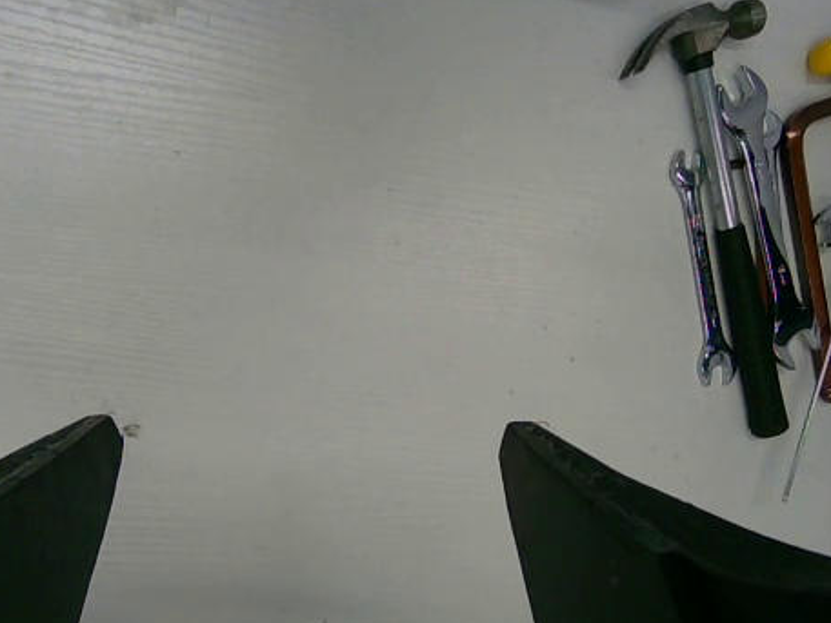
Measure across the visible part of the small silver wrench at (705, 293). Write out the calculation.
Real span ~ 11.4 cm
Opposite edges: (688, 168), (716, 368)
Span in the image = sqrt((716 - 688)**2 + (368 - 168)**2) = 202 px
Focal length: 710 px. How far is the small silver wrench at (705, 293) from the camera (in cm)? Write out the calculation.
Distance = focal length * real span / span in the image = 710 * 11.4 / 202 = 40.1 cm
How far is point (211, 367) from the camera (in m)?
0.338
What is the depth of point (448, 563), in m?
0.382
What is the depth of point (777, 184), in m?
0.401
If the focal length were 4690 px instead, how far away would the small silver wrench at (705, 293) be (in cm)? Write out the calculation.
Distance = focal length * real span / span in the image = 4690 * 11.4 / 202 = 264.7 cm
